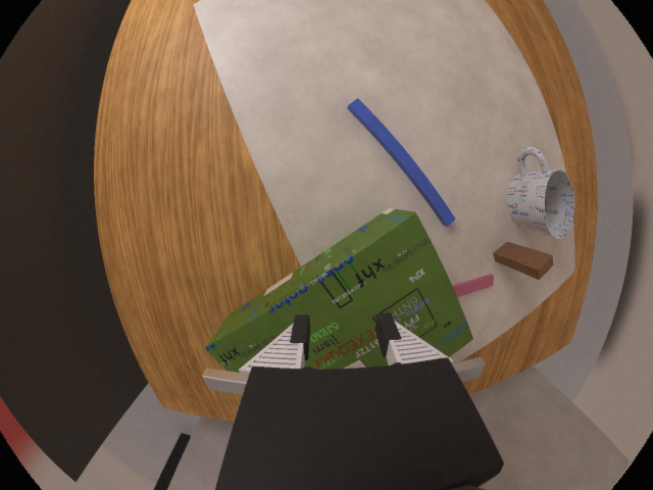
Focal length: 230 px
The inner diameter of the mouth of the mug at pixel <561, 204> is 7.9 cm.
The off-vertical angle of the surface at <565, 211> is 1 deg.
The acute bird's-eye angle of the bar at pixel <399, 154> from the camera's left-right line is 48 deg.
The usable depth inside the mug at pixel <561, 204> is 6.2 cm.
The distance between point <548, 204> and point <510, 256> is 11.6 cm.
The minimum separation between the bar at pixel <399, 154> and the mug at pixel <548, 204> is 9.6 cm.
